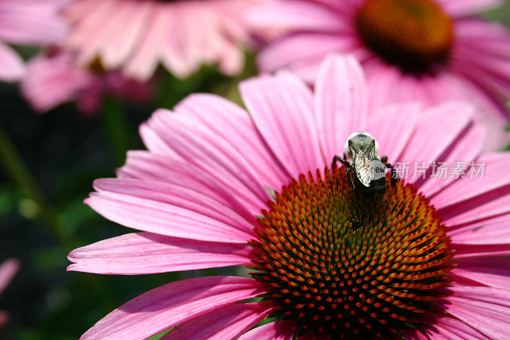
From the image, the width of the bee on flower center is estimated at 0.009 meters.
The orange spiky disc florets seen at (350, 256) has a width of 0.038 meters.
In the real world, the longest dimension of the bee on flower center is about 0.014 meters.
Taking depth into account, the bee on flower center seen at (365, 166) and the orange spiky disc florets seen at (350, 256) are 0.018 meters apart.
